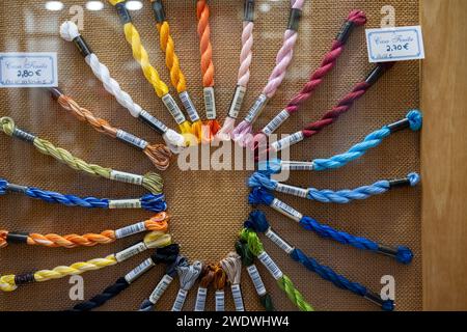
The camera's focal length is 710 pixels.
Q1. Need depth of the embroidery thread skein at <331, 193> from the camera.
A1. 73.0 centimeters

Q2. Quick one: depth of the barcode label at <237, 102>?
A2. 72.8 centimeters

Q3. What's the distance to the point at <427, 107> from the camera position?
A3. 72.8 centimeters

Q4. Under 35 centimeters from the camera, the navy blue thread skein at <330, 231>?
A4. no

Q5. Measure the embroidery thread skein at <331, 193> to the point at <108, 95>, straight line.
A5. 25.3 centimeters

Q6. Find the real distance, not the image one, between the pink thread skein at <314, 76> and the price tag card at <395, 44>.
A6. 8.8 centimeters

